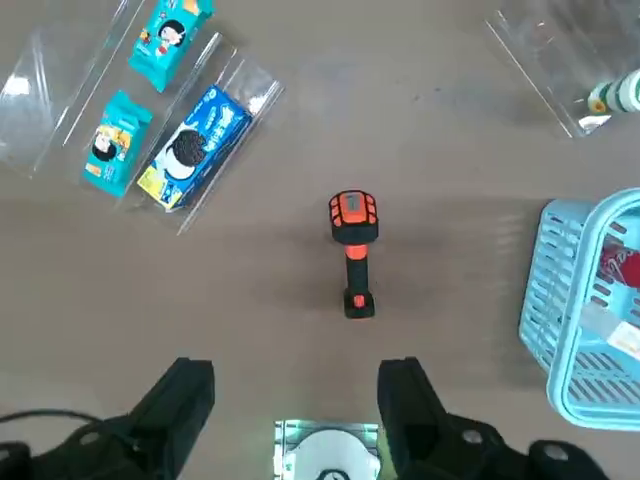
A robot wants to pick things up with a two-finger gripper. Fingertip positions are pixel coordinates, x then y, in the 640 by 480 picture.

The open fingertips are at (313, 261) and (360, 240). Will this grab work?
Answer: No

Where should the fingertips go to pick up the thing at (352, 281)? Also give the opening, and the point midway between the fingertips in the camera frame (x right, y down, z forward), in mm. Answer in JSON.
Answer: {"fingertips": [[339, 258], [372, 253]], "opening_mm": 53, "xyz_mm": [51, 18, 602]}

